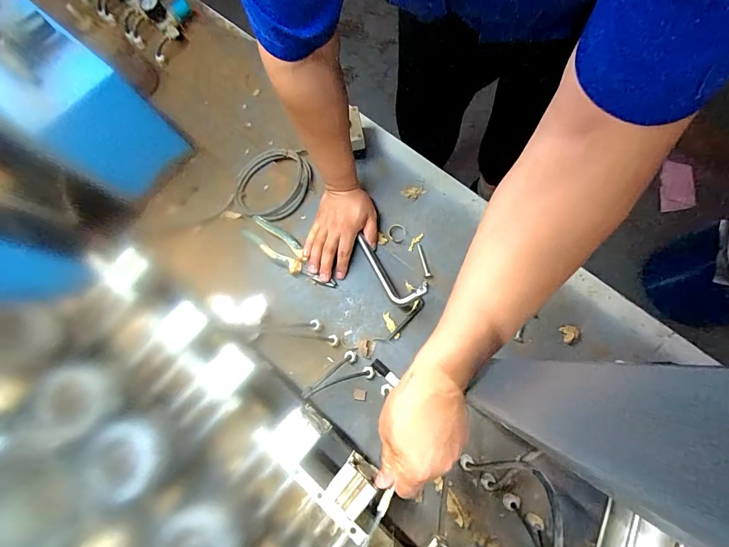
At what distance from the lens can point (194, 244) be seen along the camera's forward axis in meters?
0.667

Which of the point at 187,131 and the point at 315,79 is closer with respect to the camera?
the point at 315,79

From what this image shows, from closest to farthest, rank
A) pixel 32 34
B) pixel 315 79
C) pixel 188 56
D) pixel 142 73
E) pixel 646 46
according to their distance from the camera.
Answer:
pixel 646 46, pixel 315 79, pixel 32 34, pixel 142 73, pixel 188 56

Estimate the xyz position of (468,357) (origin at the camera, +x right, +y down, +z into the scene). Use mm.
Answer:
(92, 74, 320)

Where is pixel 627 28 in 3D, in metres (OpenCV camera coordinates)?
(0.159, -0.148, 0.219)

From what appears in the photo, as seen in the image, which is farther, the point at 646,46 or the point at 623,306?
the point at 623,306

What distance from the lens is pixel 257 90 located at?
76.6cm

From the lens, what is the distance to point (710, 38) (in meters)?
0.197

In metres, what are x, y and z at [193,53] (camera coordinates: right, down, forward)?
(-0.384, -0.492, 0.809)

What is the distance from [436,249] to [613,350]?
336 millimetres

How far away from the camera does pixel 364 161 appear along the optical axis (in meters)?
0.703

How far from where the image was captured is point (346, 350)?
613 mm

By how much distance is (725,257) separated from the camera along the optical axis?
83.3 cm

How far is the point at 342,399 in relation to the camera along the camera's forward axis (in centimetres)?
60.7

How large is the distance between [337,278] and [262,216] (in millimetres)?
182

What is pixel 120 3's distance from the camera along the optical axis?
2.739 ft

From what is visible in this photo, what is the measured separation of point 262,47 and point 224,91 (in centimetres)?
44.3

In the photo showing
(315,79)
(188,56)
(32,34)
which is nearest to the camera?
(315,79)

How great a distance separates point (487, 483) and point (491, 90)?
82.6 cm

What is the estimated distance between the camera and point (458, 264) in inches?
25.29

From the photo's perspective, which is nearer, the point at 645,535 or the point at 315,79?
the point at 645,535

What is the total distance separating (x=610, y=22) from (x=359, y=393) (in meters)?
0.536
